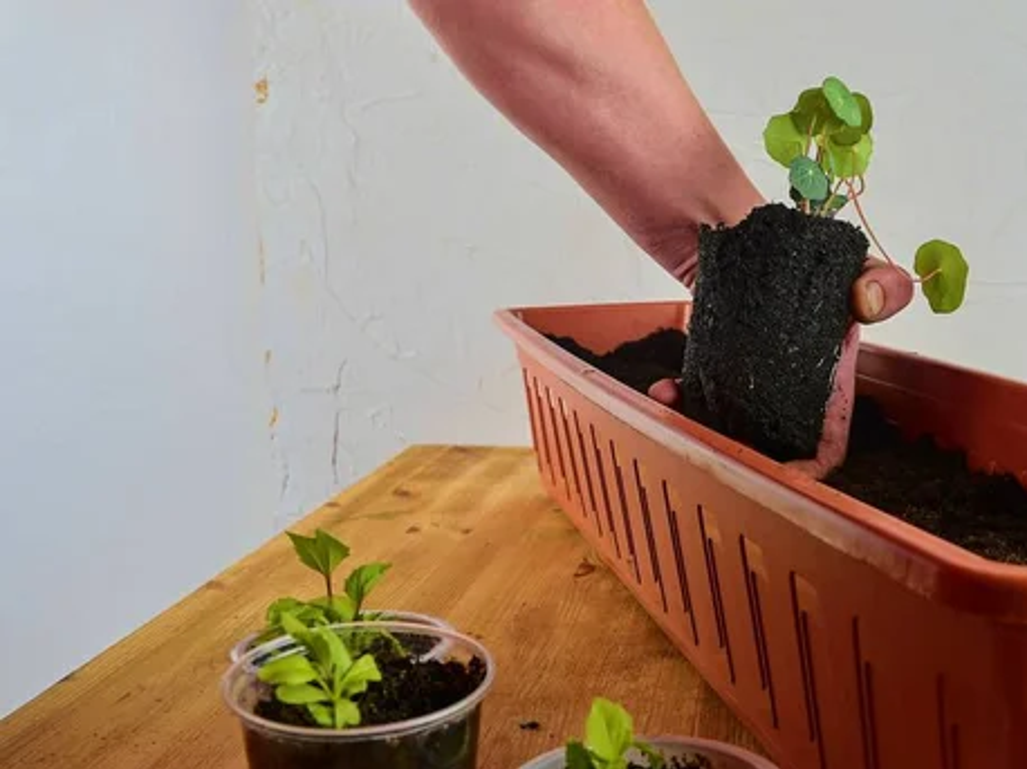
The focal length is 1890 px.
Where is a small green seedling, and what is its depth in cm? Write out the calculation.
Pixel: (839, 175)
Edge pixels: (794, 104), (958, 306)
Size in pixels = √((958 - 794)² + (306 - 104)²) = 260 px
Real size ≈ 14.6 cm
Depth = focal length × real size / size in pixels = 1890 × 14.6 / 260 = 106.1 cm
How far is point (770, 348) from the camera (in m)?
1.003
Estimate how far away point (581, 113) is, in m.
1.184
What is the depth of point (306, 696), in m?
0.747
